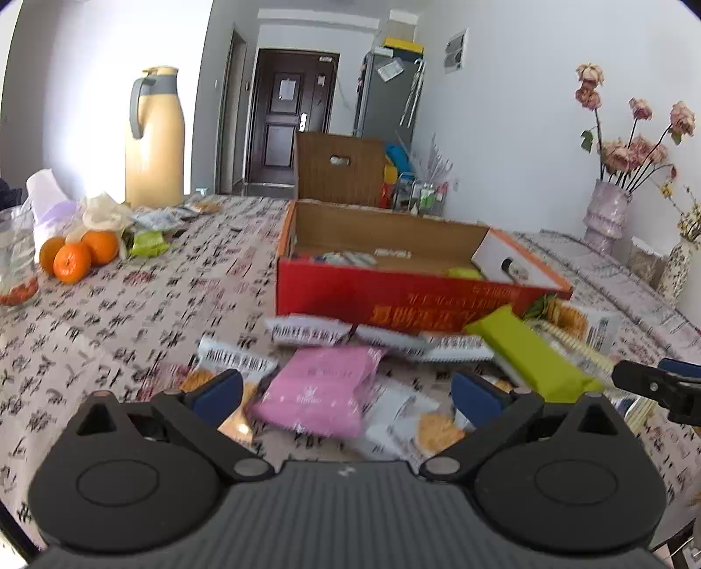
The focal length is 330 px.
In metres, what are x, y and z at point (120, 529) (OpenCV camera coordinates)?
(-0.038, 0.039, 0.033)

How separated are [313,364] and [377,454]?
3.04 inches

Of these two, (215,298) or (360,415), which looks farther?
(215,298)

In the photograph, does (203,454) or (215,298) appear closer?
(203,454)

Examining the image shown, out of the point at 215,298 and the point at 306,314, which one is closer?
the point at 306,314

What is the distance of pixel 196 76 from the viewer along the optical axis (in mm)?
2054

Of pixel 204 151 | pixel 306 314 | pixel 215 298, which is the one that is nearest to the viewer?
pixel 306 314

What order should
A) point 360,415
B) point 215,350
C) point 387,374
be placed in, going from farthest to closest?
point 387,374
point 215,350
point 360,415

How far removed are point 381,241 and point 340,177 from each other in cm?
85.2

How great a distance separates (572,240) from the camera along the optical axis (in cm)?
81.3

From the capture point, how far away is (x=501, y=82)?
1397 millimetres

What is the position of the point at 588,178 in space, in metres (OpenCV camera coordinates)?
(0.867, -0.410, 0.896)

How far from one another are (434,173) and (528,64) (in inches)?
49.89

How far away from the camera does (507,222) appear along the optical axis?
144.2cm

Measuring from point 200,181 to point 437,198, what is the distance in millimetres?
2152

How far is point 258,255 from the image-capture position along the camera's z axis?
44.1 cm

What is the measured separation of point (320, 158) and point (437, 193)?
120.8 cm

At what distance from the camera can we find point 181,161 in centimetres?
59.7

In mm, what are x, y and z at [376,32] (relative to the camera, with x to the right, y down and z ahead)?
(396, -3636, 3521)

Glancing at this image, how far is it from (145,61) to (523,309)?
3173mm

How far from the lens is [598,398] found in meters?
0.07

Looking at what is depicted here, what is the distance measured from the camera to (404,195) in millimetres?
2336

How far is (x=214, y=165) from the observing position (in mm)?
3123
